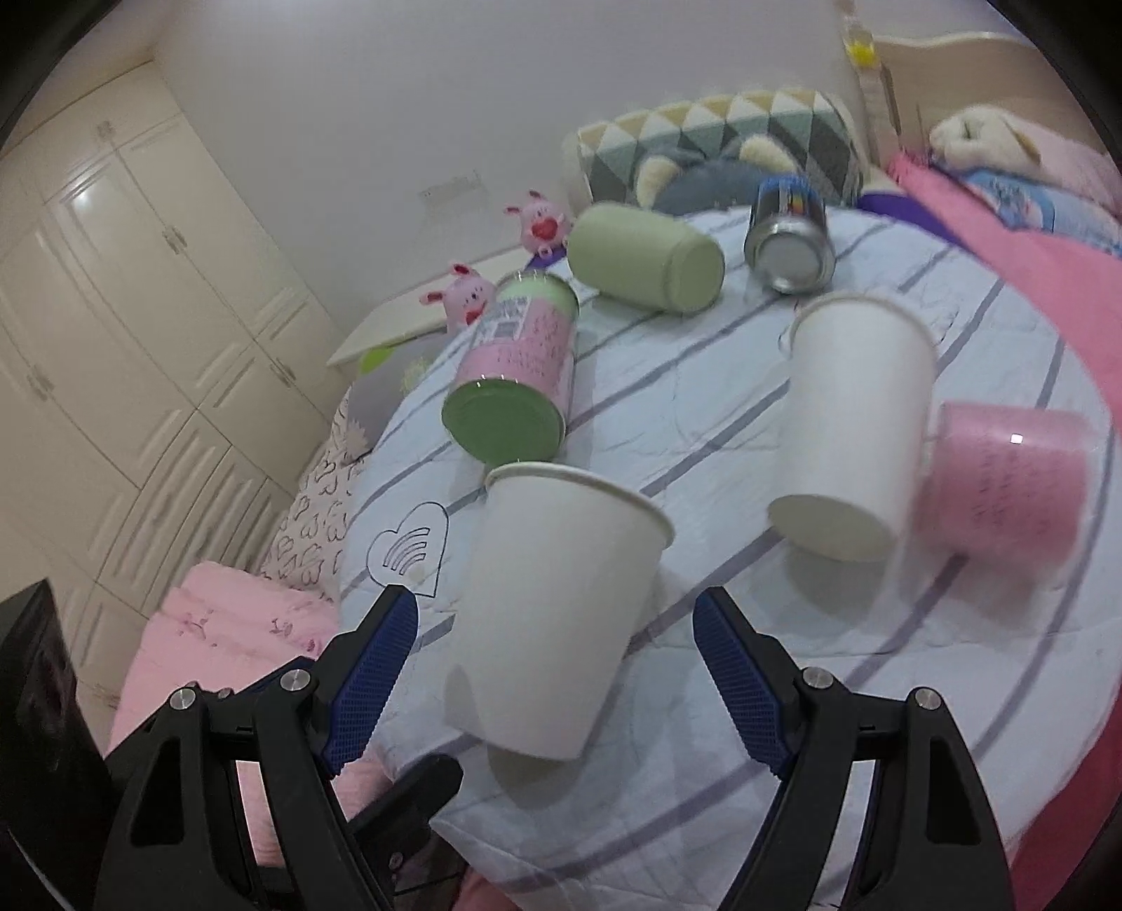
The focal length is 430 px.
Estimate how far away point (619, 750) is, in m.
0.13
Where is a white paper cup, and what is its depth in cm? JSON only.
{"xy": [566, 551], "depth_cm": 12.5}
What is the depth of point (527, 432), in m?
0.22
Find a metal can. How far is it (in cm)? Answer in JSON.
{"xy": [789, 251], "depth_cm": 22.0}
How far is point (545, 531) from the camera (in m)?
0.13
